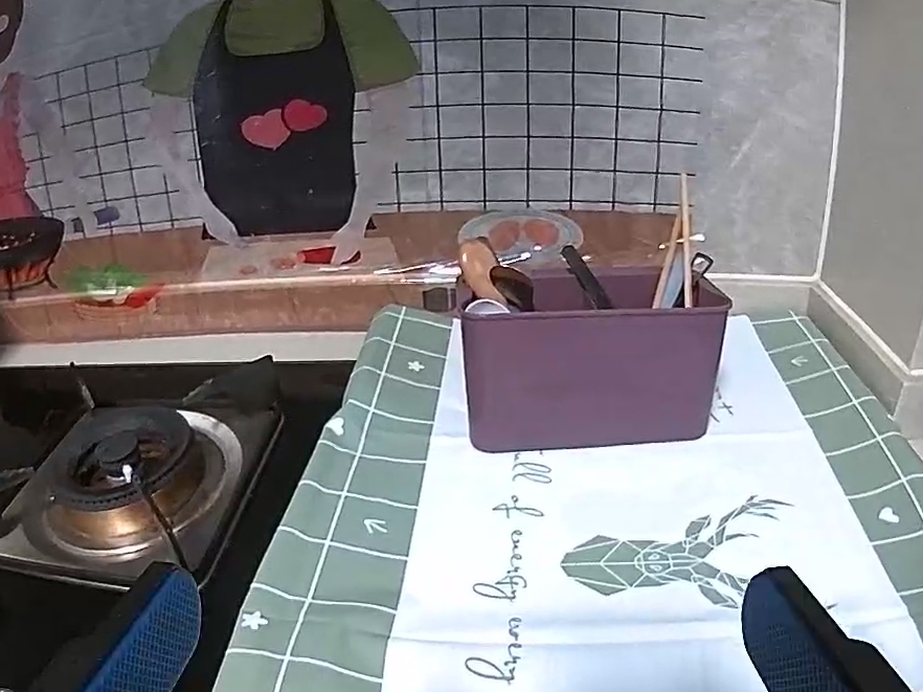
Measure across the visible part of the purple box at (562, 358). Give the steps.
True size ≈ 18.2 cm
Opposite edges: (464, 364), (721, 349)
Size in the image = √((721 − 464)² + (364 − 349)²) = 257 px
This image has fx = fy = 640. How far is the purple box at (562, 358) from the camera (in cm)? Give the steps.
Distance from the camera = focal length × true size / size in the image = 640 × 18.2 / 257 = 45.3 cm
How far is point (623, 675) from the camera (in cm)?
29.4
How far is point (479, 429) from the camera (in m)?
0.457
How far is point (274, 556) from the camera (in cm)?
35.5
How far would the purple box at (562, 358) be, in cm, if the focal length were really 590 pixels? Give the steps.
Distance from the camera = focal length × true size / size in the image = 590 × 18.2 / 257 = 41.8 cm
